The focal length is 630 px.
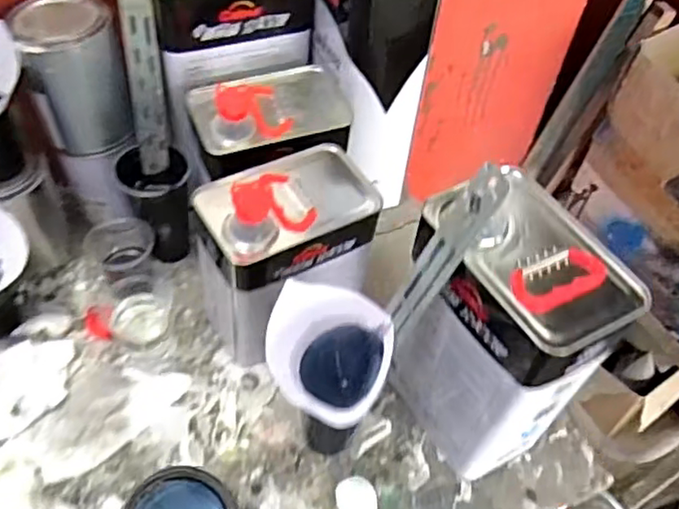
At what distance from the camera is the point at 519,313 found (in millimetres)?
460

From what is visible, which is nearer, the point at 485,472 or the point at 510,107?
the point at 485,472

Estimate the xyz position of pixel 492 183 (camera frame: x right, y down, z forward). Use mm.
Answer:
(108, -48, 465)

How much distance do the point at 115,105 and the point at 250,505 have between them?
0.464 metres

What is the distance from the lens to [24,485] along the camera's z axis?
0.564m

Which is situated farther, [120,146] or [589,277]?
[120,146]

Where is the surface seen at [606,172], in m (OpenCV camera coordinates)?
(0.376, -0.112, 0.940)

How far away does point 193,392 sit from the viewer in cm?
66.2

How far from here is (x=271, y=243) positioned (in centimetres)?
59.3

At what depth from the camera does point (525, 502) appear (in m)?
0.624

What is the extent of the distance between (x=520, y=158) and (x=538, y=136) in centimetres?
4.1

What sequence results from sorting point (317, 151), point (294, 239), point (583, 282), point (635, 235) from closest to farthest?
point (583, 282)
point (294, 239)
point (317, 151)
point (635, 235)

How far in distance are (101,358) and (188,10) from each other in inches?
15.19

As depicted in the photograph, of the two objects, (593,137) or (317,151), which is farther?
(593,137)

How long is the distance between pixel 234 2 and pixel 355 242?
28.3 cm

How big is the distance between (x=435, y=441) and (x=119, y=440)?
33.2 centimetres

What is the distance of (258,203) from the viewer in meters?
0.570

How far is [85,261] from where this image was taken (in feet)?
2.572

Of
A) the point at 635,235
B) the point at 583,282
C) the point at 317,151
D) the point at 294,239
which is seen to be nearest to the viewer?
the point at 583,282

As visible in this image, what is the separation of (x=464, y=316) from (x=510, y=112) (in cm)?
54.7

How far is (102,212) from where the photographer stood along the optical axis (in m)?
0.786

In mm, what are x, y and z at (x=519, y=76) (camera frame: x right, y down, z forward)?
(248, -242, 930)

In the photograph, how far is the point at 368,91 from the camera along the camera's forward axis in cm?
71.7
